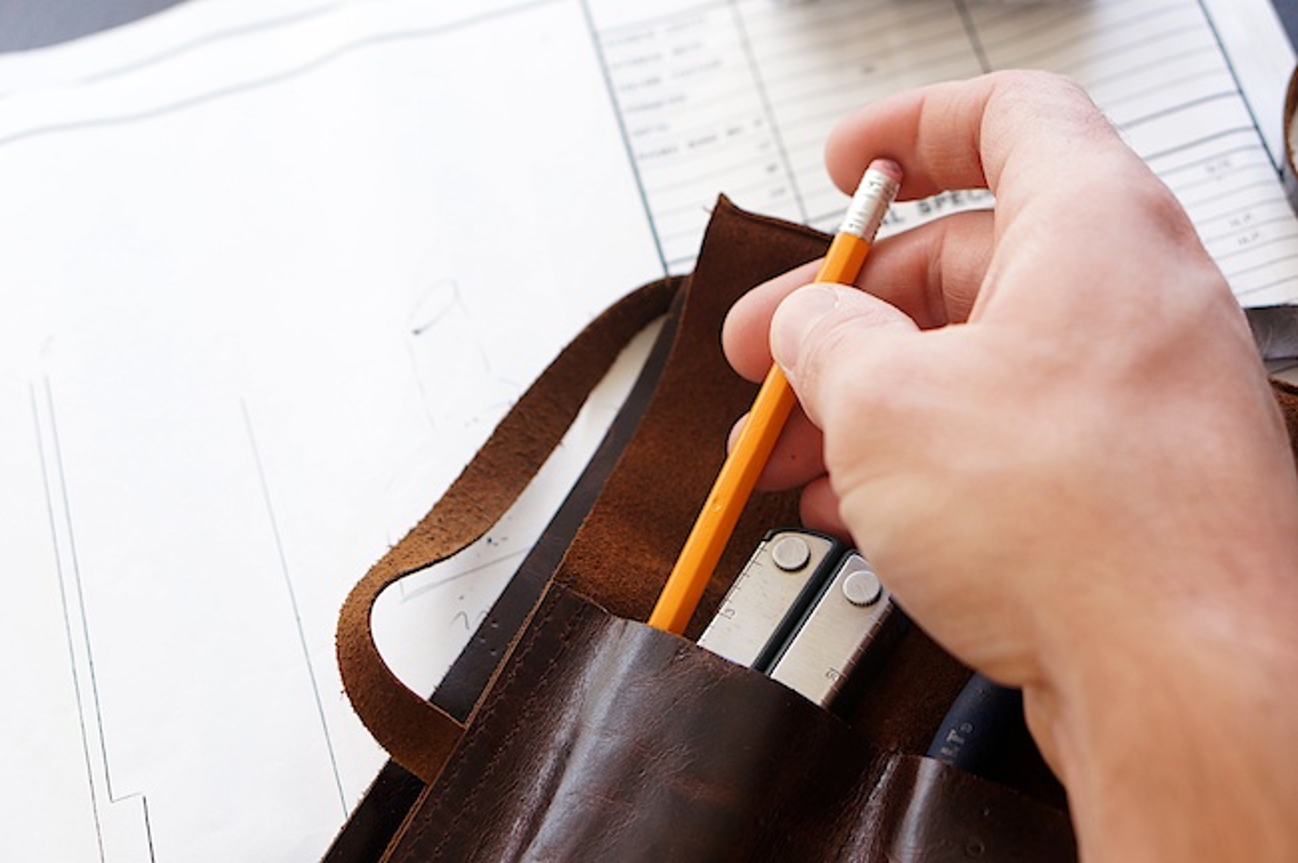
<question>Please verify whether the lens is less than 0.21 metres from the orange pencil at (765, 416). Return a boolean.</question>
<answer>false</answer>
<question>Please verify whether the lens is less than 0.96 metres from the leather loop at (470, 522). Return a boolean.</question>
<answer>true</answer>
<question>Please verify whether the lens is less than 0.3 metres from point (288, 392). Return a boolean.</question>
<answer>false</answer>
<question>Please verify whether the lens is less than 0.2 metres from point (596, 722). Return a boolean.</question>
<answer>false</answer>
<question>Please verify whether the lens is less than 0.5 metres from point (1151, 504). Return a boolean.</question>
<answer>true</answer>
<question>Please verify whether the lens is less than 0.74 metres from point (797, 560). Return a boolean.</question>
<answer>true</answer>
